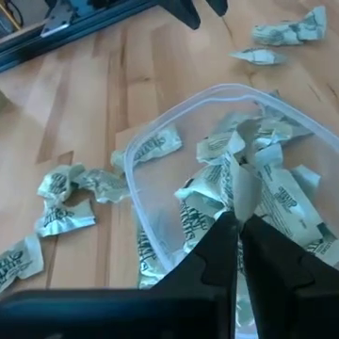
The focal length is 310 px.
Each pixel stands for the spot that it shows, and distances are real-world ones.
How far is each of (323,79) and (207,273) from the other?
21.8 cm

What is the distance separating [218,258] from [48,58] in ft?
1.625

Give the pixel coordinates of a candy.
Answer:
(244, 183)

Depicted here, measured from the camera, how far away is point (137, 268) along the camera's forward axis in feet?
0.614

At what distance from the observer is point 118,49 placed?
0.412 m

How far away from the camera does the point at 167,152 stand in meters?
0.242

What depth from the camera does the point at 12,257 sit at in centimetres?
22.8

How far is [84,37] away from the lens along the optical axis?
1.612ft

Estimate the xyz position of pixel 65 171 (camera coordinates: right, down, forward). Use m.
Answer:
(-0.087, 0.002, 0.272)

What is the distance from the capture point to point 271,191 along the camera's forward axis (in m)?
0.161

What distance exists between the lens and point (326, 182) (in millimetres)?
170

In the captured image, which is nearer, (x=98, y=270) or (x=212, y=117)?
(x=98, y=270)

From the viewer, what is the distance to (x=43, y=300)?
37mm

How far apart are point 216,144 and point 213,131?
6.4cm

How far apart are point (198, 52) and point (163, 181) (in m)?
0.174

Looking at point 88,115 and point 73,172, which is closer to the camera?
point 73,172

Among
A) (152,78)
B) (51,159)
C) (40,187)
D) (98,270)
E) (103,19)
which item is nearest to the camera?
(98,270)

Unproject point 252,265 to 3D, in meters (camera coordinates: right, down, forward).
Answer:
(0.023, 0.027, 0.083)
